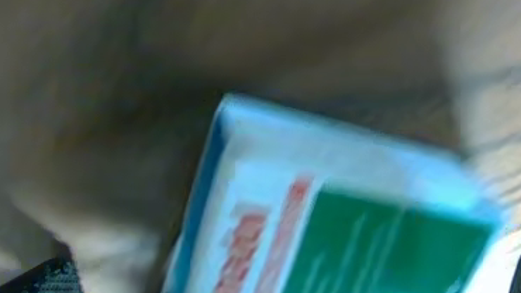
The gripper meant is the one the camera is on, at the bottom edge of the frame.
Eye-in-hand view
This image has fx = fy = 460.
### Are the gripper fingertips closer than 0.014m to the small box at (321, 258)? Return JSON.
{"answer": false}

